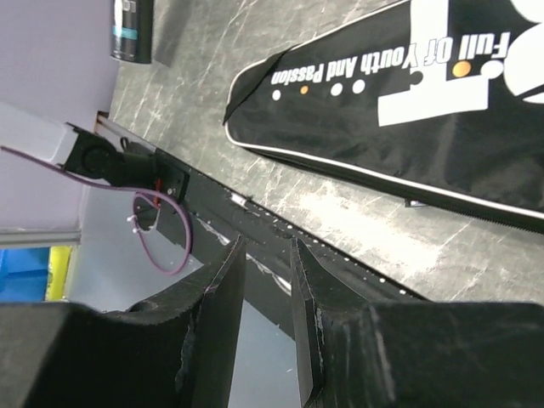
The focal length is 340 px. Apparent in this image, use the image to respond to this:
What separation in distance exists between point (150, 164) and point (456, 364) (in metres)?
0.572

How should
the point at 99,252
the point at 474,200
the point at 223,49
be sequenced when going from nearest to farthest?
1. the point at 474,200
2. the point at 223,49
3. the point at 99,252

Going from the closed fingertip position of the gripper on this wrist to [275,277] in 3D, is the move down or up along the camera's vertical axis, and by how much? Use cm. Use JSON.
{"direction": "down", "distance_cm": 7.0}

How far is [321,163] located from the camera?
1.061 feet

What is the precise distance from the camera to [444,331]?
3.2 cm

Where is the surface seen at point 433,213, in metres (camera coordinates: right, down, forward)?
(0.135, 0.010, 0.289)

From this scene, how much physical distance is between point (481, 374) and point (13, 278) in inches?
43.17

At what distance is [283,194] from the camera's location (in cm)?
39.9

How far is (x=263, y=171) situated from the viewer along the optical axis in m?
0.421

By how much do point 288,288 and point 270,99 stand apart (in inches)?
8.51

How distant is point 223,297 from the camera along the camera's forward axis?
98mm

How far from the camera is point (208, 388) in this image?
0.080m

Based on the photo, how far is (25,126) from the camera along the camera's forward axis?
1.355 ft

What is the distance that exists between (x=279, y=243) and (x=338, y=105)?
0.172 metres

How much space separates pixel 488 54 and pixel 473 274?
0.167 metres

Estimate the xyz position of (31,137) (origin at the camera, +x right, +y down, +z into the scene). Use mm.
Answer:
(-314, -83, 419)

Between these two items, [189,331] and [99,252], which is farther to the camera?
[99,252]

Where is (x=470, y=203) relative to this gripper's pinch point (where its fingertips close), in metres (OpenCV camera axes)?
(0.140, -0.018, 0.083)

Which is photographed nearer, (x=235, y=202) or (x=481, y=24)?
(x=481, y=24)

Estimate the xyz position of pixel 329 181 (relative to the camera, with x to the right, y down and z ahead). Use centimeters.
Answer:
(5.4, -2.2, 35.9)

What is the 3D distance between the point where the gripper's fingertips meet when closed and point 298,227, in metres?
0.235

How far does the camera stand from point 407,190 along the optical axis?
0.266 meters

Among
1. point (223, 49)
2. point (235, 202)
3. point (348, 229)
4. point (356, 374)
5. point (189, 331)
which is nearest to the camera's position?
point (356, 374)

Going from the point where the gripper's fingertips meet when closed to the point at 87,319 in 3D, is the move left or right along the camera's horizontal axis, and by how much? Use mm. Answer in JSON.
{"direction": "left", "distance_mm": 16}

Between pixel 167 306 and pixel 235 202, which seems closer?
pixel 167 306

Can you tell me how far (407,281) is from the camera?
11.85 inches

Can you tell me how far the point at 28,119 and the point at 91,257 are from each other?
0.414 metres
